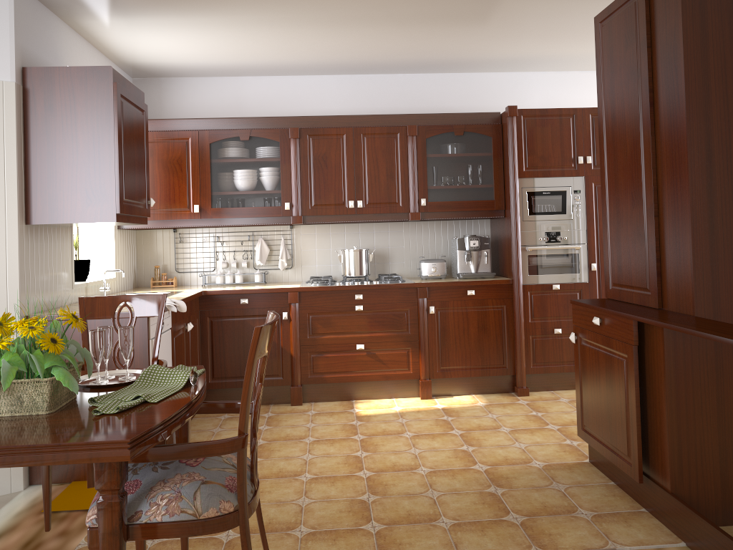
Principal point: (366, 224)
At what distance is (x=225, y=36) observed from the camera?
402 cm

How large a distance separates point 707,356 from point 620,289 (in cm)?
61

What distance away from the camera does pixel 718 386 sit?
7.90ft

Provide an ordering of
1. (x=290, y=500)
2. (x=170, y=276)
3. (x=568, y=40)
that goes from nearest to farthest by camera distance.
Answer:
(x=290, y=500) → (x=568, y=40) → (x=170, y=276)

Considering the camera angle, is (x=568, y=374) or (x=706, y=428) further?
(x=568, y=374)

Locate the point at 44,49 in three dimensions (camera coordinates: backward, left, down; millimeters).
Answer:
(-3398, 1728, -941)

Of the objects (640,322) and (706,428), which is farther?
(640,322)

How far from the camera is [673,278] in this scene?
2547 millimetres

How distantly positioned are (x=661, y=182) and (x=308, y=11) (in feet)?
6.99

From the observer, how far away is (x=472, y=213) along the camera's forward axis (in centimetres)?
463

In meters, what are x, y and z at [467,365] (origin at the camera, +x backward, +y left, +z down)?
(-4.47, -0.71, 1.00)

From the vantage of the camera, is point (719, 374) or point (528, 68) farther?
point (528, 68)

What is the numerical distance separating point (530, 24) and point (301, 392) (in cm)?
285

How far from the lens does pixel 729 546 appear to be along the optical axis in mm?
2021

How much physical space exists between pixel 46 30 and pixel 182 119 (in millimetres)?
1212

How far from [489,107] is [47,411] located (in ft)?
14.0

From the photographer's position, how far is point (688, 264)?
2442 millimetres

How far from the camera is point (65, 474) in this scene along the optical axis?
3073mm

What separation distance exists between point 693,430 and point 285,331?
269cm

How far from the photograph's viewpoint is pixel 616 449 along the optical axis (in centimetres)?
270

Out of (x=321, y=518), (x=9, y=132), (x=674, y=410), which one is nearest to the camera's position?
(x=674, y=410)

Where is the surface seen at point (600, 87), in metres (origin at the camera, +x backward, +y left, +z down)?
(-3.12, -1.15, -0.68)

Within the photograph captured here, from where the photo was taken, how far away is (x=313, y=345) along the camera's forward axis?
440cm
